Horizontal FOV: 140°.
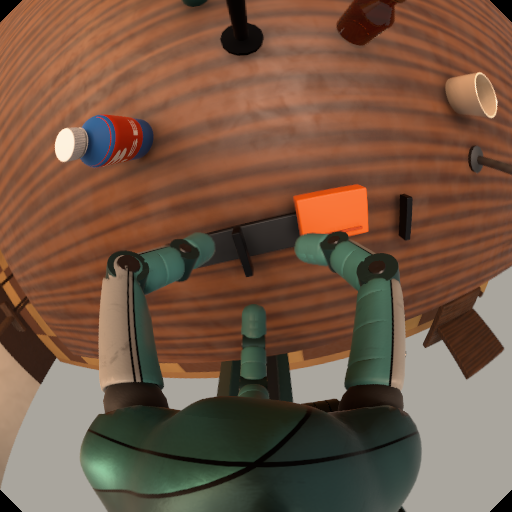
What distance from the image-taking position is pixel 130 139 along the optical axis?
0.587 ft

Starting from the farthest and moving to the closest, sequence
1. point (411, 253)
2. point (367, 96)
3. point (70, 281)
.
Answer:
point (70, 281) > point (411, 253) > point (367, 96)

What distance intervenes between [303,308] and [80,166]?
48.1cm

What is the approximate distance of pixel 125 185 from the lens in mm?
265

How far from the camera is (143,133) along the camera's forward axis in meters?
0.203

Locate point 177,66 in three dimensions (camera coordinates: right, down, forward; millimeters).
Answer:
(-105, -253, 183)

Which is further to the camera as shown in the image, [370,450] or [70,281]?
[70,281]

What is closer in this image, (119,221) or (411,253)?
(119,221)

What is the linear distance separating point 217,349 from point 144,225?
317mm

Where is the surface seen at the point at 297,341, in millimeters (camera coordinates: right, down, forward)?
(92, 189, 430)

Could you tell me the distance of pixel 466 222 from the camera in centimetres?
28.1

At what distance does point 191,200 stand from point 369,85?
30.9 cm

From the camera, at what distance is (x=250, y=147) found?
246mm

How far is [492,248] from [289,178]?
2.028 feet

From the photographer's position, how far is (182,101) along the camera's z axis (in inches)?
8.31

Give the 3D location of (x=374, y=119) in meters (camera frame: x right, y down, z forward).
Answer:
(0.166, -0.191, 0.216)

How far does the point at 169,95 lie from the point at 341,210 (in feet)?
0.893

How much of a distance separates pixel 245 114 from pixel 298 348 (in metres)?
0.464

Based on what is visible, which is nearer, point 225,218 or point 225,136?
point 225,136

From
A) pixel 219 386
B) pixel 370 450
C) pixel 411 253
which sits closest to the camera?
pixel 370 450

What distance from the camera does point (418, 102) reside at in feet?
0.621

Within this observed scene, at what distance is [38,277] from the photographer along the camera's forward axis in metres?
0.364

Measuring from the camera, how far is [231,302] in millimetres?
372
